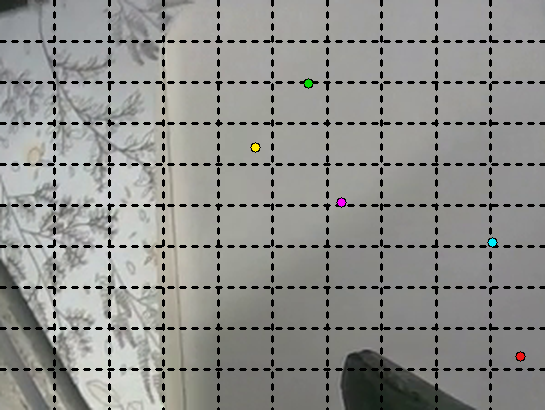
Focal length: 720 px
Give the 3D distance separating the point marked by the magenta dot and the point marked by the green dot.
3.4 cm
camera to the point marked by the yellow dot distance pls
19.3 cm
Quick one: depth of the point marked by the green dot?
20.1 cm
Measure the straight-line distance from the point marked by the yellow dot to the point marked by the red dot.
8.6 cm
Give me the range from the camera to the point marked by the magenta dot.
19.3 cm
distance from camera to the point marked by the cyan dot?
19.6 cm
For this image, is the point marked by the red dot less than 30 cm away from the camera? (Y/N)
Y
